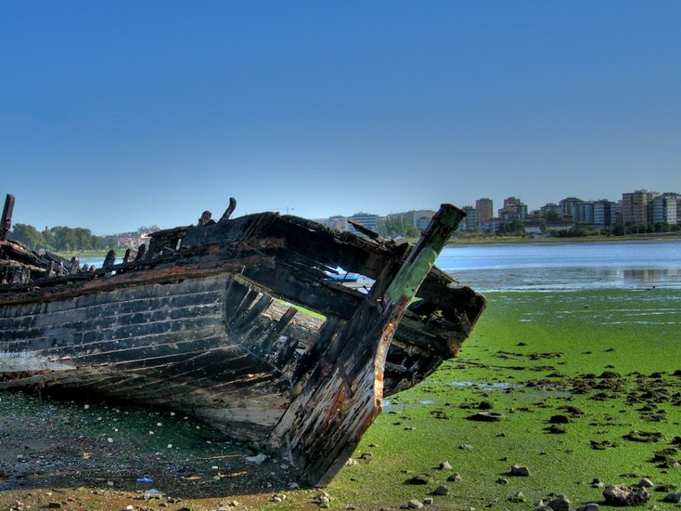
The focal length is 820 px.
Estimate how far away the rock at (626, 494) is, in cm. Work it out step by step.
Endpoints: (602, 495), (650, 495)
Real span: about 35.5 cm
Span in pixels = 650 - 602 = 48 px
Depth = focal length * real span / span in pixels = 820 * 35.5 / 48 = 606.5 cm
